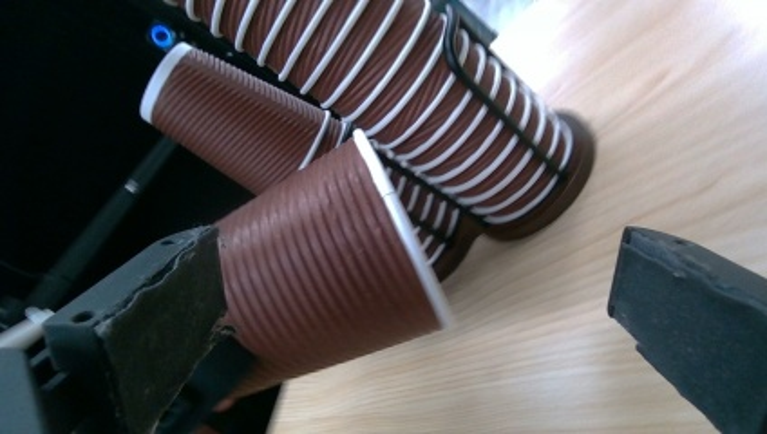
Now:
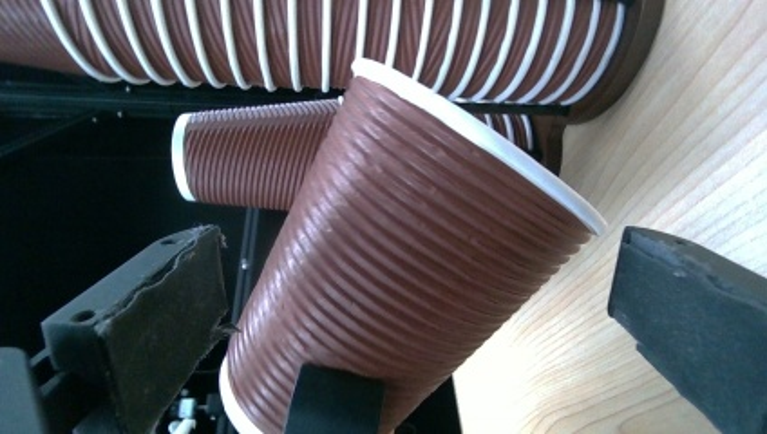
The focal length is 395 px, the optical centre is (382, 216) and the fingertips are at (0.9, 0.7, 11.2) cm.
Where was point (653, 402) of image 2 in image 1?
out of view
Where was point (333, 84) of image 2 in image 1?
[334, 107]
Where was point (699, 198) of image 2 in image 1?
[536, 335]
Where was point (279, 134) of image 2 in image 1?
[262, 115]
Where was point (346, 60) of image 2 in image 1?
[355, 99]
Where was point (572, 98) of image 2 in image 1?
[495, 219]
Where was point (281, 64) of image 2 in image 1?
[304, 69]
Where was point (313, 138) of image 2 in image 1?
[289, 134]
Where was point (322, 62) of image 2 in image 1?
[337, 89]
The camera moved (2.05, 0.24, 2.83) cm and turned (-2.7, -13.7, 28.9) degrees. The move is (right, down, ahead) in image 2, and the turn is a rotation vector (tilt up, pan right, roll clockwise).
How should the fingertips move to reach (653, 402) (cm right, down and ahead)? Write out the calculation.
In image 1: out of view, so can't triangulate
Depth ~ 18.7 cm
Right of the camera ~ 13.0 cm
Down from the camera ~ 8.9 cm
From the fingertips = (right, down, depth) - fingertips = (13.0, 8.9, 18.7) - (0.9, 0.7, 11.2) = (12.1, 8.2, 7.5) cm
If I closed now, would that point be between the fingertips? no
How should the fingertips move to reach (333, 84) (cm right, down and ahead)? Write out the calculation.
In image 1: (334, 107)
Lens distortion: small
Corrected for the turn = (334, 107) rotated by (2.7, 13.7, -28.9) degrees = (374, 103)
Disparity in x = 374 - 333 = 41 px
Pixels from centre = 374 - 382 = -8 px
Depth = (focal length * move right - pixels from centre * move ahead) / disparity = (395 * 2.05 - (-8) * 2.83) / 41 = (809.75 - (-22.64)) / 41 = 832.39 / 41 = 20.3 cm
Right of the camera = (x - centre x) * depth / focal length = (333 - 382) * 20.3 / 395 = -2.5 cm
Down from the camera = (y - centre y) * depth / focal length = (84 - 216) * 20.3 / 395 = -6.8 cm
From the fingertips = (right, down, depth) - fingertips = (-2.5, -6.8, 20.3) - (0.9, 0.7, 11.2) = (-3.4, -7.5, 9.1) cm
If I closed now, would that point be between the fingertips? no
